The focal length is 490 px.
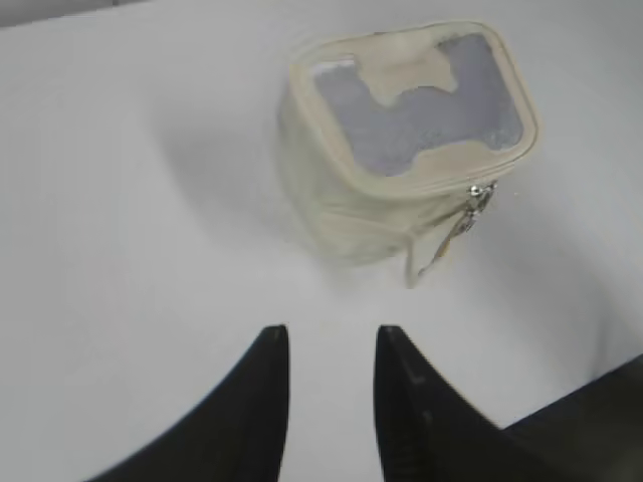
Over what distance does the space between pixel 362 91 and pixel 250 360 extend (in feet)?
0.978

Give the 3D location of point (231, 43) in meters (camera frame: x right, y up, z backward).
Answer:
(-0.099, 0.199, -0.547)

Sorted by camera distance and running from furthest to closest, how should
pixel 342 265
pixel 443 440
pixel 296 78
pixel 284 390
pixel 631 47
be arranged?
pixel 631 47, pixel 342 265, pixel 296 78, pixel 284 390, pixel 443 440

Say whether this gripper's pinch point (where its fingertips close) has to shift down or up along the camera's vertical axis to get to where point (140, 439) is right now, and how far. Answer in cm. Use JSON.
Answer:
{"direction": "down", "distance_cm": 12.2}

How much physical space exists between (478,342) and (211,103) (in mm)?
346

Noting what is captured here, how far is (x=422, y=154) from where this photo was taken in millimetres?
350

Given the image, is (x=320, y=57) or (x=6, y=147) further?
(x=6, y=147)

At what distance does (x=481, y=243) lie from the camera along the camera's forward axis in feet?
1.556

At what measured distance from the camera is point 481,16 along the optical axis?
2.007 feet

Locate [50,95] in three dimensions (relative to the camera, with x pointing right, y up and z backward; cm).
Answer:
(-26.5, 12.6, -48.8)

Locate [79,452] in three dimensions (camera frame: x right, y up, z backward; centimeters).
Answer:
(-17.3, -16.3, -35.8)

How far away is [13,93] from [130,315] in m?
0.259

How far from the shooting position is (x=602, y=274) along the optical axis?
0.474 meters

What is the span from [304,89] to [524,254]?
27.0cm

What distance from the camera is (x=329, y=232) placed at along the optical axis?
377 mm

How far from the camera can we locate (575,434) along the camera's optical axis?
403 mm

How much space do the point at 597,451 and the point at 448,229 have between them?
0.692ft

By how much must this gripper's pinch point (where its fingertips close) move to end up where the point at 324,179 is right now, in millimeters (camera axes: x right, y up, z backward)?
(-1, 66, -217)

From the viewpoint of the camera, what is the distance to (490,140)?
36.1 cm

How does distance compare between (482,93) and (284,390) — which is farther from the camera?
(482,93)

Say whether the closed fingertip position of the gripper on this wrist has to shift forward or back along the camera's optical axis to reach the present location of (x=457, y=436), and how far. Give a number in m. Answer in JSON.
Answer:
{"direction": "back", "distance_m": 0.047}

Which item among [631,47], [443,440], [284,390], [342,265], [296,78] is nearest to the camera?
[443,440]

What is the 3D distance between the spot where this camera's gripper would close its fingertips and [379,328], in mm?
314

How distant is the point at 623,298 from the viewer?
46.5 centimetres

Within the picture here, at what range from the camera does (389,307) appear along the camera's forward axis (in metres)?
0.435

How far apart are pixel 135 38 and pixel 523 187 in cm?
43.8

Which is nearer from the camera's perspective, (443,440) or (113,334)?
(443,440)
